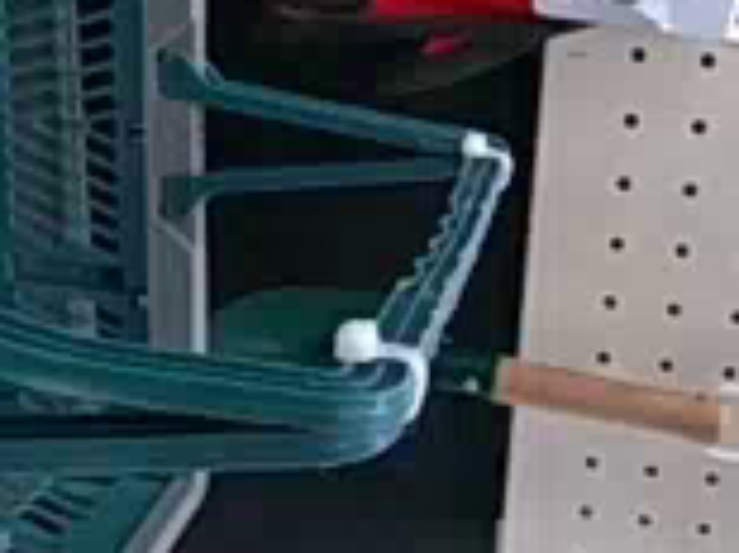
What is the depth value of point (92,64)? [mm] 373 mm.
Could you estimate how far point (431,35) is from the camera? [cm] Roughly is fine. 39 cm.
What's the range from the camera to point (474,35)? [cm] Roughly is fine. 39 cm.
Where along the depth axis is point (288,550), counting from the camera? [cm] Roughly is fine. 66 cm.
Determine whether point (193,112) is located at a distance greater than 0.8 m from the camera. No.
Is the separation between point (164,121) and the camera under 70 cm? Yes.
